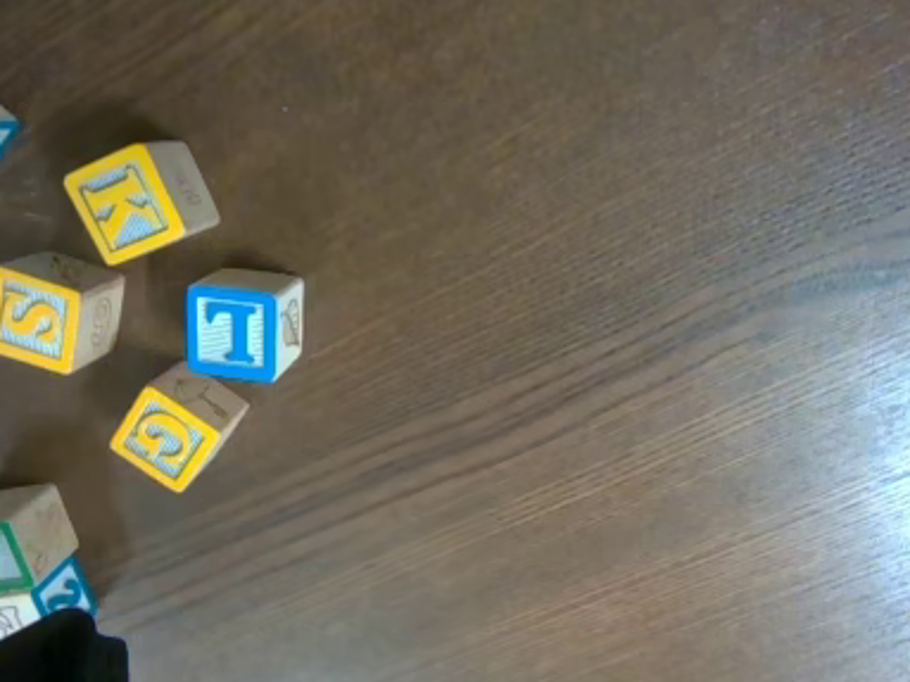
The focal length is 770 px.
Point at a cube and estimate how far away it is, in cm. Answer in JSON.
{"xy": [55, 295], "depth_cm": 25.3}
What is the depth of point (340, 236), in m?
0.272
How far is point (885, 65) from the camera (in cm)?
24.4
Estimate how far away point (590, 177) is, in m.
0.260
